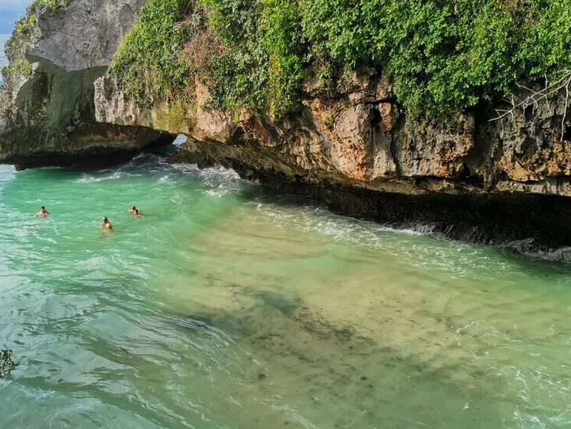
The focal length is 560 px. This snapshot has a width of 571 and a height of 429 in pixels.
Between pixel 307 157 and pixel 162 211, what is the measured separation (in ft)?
17.9

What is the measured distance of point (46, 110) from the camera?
73.7ft

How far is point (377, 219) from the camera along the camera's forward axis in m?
16.3

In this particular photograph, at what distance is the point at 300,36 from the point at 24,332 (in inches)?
369

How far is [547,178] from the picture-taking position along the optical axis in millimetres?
12088

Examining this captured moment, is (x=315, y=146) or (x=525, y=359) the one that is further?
(x=315, y=146)

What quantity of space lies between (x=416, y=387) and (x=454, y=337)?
167cm

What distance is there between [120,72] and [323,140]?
8.97 metres

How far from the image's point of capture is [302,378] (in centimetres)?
959

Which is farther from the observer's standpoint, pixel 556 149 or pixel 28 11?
pixel 28 11

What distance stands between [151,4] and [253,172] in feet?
22.7

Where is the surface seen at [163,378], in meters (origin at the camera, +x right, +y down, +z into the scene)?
(-2.13, 2.82, 9.76)

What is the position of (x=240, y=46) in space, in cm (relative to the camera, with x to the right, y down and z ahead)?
(-128, -476, 1554)

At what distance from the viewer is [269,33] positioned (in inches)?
561

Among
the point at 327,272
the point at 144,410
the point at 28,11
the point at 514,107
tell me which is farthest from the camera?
the point at 28,11

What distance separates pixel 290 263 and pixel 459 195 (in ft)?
14.8

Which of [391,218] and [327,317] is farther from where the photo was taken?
[391,218]

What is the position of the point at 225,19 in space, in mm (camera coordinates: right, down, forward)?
(-1740, -5609, 15679)

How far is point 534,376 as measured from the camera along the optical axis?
9554 mm

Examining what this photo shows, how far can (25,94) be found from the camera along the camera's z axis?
2171cm

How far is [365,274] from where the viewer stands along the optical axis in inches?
511

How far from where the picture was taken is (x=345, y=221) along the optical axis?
16.3 meters

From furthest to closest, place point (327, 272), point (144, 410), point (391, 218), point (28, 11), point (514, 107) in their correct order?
point (28, 11) > point (391, 218) > point (327, 272) > point (514, 107) > point (144, 410)
